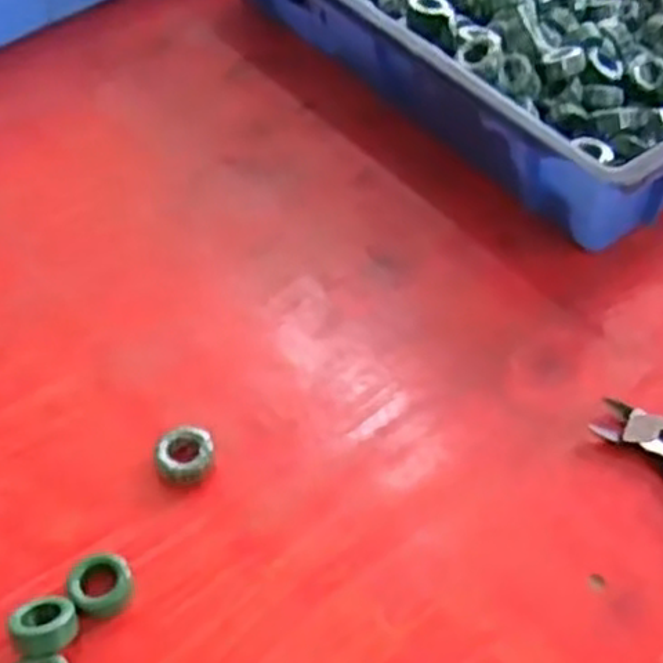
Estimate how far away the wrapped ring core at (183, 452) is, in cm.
53.2
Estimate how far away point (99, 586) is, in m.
0.477
